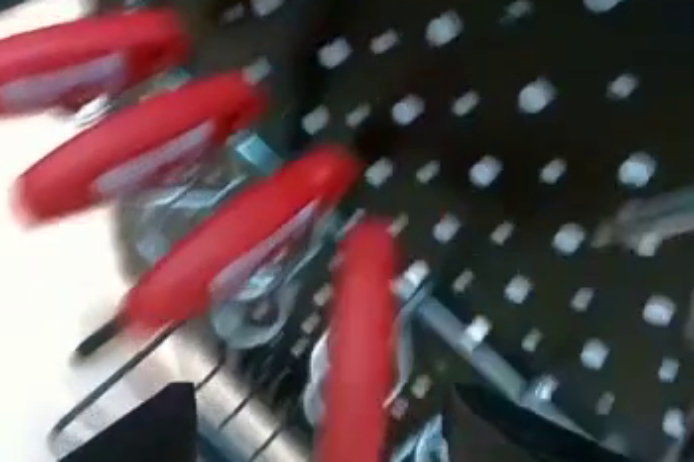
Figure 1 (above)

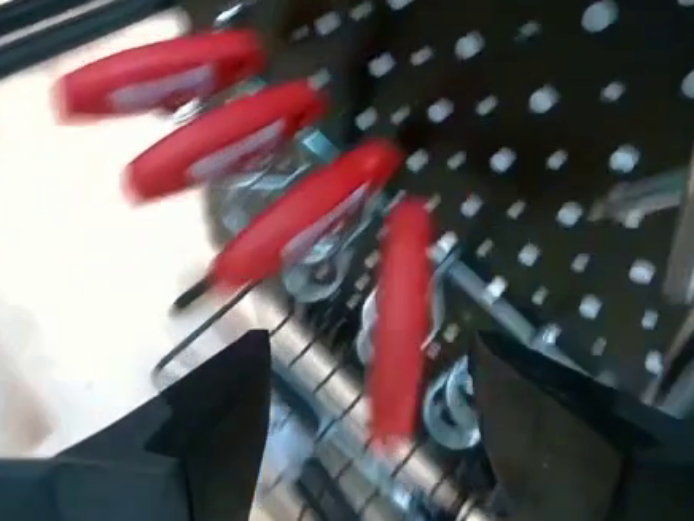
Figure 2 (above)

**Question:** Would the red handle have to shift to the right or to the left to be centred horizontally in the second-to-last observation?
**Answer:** Right

